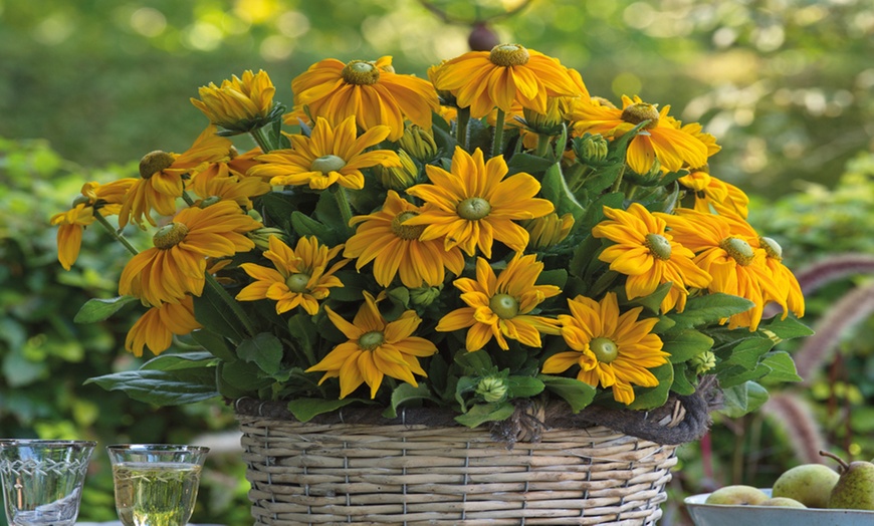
Not the pixel distance, the real one: how far is the bouquet of yellow flowers at <443, 249> from the green pear at <807, 484>, in m? roughly 0.440m
How far off is the green leaf at <161, 385> from whoever took this picture, in m? roughly 1.209m
the flower stem at <230, 303> vs the green pear at <807, 484>, which is further away the green pear
So how far away from us is the bouquet of yellow flowers in this picture, in m? roughly 1.038m
Compute the depth of the yellow flower at <328, 157> in camera coordinates. Report lengths in m. roughly 1.063m
So how far away from us is point <418, 423> in this picture, in m? roughly 1.067m
If you measured straight from the yellow flower at <328, 157> to the flower stem at <230, 303> with a ruler, what would you get, in m? roughly 0.133m
Can you tell how far point <147, 263> is from the camera, in m? roughly 1.071m
